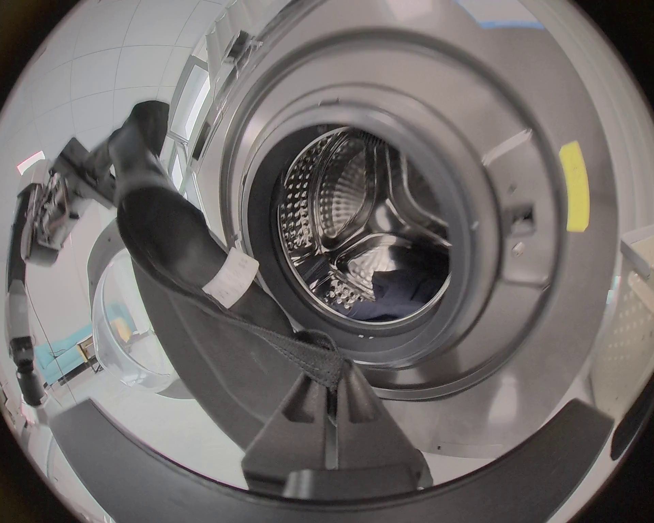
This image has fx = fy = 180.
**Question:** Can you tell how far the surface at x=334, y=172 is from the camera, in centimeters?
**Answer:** 44.7

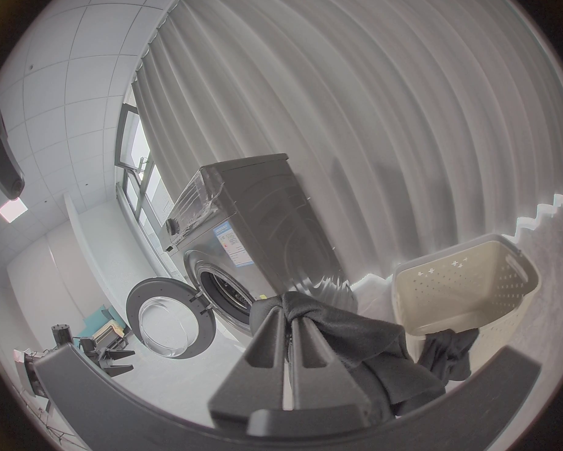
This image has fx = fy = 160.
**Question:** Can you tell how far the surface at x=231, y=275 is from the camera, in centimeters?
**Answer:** 44.7

